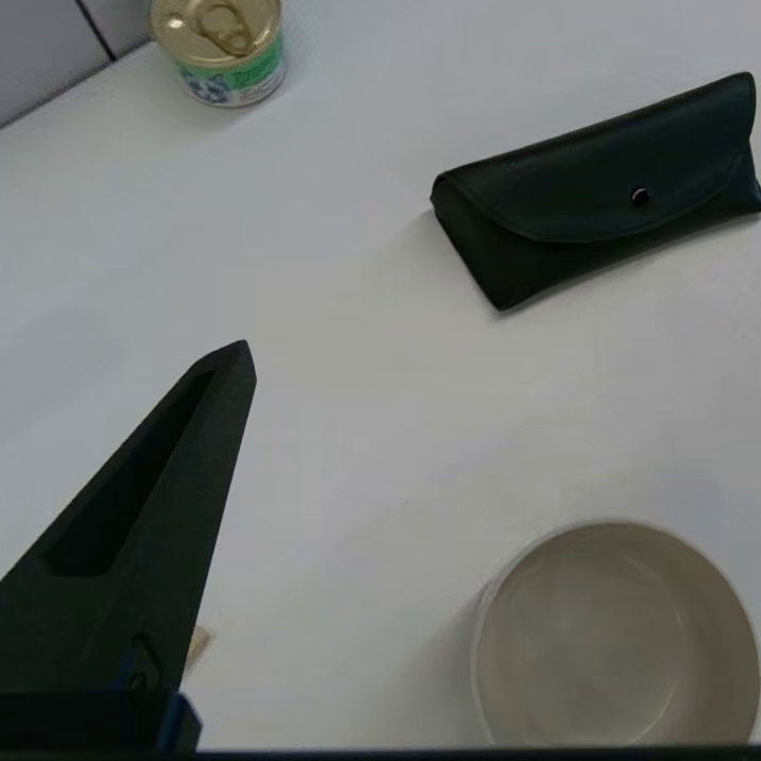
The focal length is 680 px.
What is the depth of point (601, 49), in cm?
39.4
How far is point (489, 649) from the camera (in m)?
0.301
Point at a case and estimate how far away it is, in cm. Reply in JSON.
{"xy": [600, 191], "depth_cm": 32.8}
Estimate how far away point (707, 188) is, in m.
0.338
